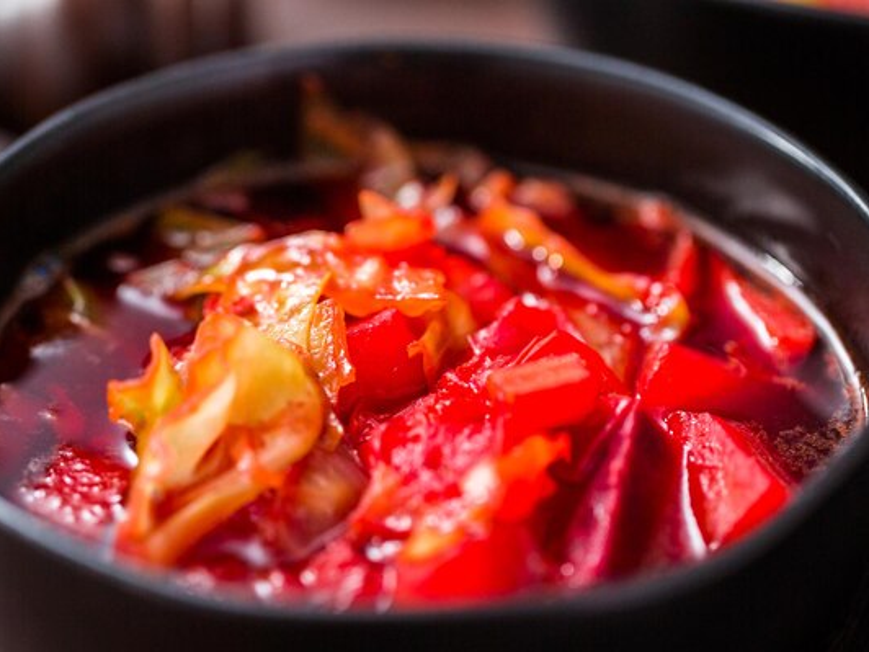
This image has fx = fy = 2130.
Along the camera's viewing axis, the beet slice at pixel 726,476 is 28.9 cm out.
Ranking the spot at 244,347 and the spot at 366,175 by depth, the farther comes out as the spot at 366,175.
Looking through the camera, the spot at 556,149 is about 39.0 cm away.
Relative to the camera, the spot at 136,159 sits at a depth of 37.2 cm.
